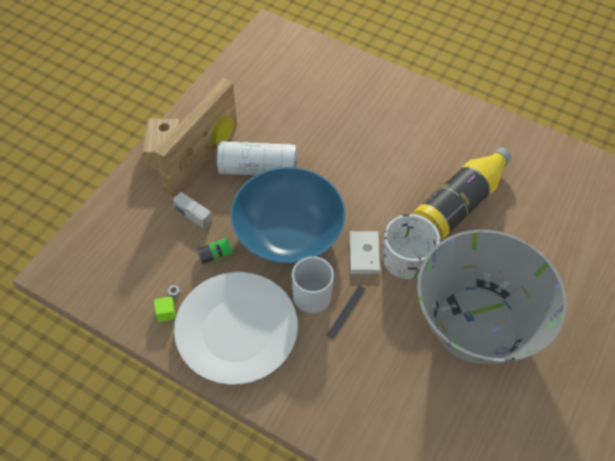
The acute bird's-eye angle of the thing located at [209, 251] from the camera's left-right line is 24 degrees.
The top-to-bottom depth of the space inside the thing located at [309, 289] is 65 mm.
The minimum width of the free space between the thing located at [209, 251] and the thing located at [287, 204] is 20 mm.
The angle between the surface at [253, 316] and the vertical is 90 degrees.
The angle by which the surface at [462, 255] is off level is 69 degrees.
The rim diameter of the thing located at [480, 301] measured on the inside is 194 mm.
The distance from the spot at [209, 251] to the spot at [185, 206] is 94 mm.
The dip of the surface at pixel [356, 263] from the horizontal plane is 0 degrees.
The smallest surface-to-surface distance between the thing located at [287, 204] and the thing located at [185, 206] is 43 mm.
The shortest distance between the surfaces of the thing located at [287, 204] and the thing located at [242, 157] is 14 mm.
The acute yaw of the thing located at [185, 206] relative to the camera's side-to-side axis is 37 degrees.
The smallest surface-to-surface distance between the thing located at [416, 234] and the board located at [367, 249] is 5 mm.
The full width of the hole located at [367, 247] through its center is 15 mm.
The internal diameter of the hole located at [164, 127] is 19 mm.
